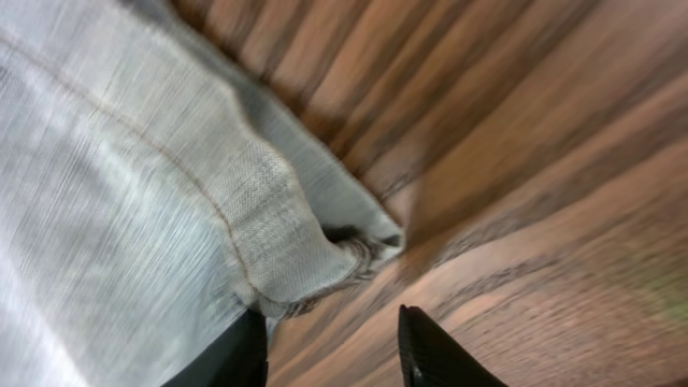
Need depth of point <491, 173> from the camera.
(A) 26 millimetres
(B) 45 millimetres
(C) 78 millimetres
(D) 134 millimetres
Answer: (C)
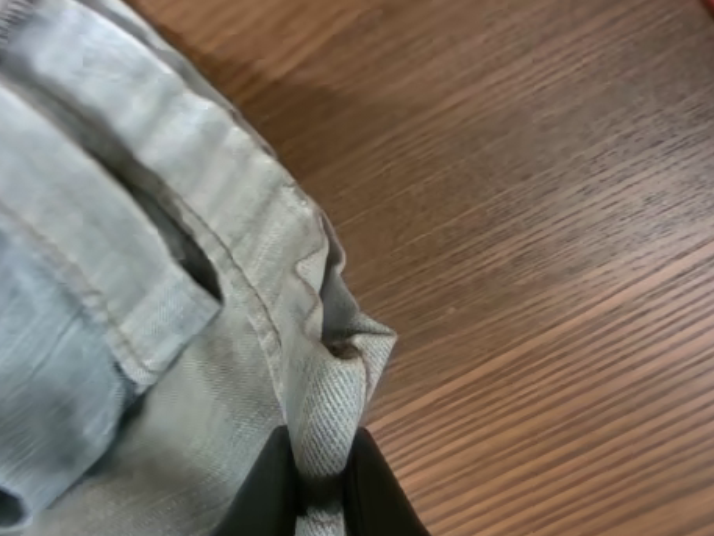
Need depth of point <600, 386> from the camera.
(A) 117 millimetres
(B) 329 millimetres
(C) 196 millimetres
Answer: (C)
